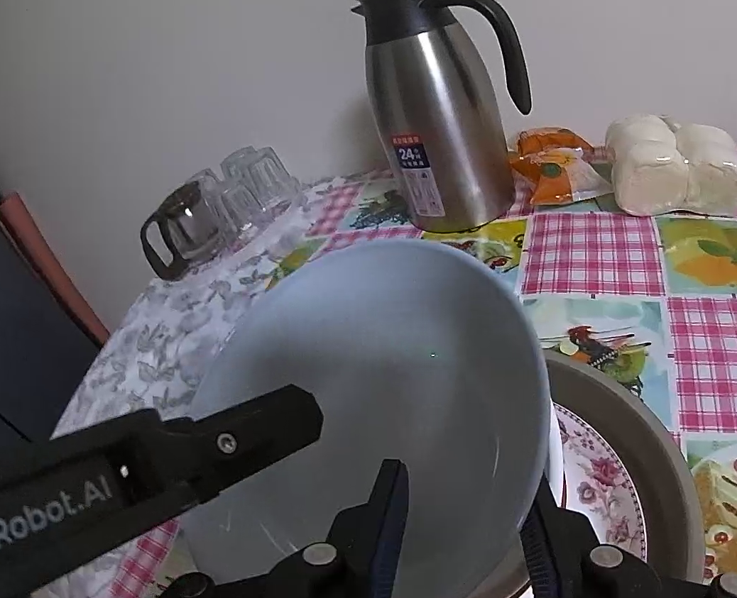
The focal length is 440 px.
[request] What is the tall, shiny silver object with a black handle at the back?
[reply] A vacuum jug (thermos flask)
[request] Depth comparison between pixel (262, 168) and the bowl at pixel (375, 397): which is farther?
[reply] pixel (262, 168)
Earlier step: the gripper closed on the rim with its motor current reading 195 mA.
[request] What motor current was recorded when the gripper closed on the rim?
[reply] The recorded motor current was 195 mA.
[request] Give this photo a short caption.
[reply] Robot gripper at a bowl on a table
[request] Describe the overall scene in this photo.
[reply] A black robot gripper is at a large pale bowl above a table with a colourful fruit and pink check covering. Behind it are a steel jug, an orange packet, some wrapped white buns and a group of glassware against a plain wall. A floral plate sits in a round grey container beside the bowl.
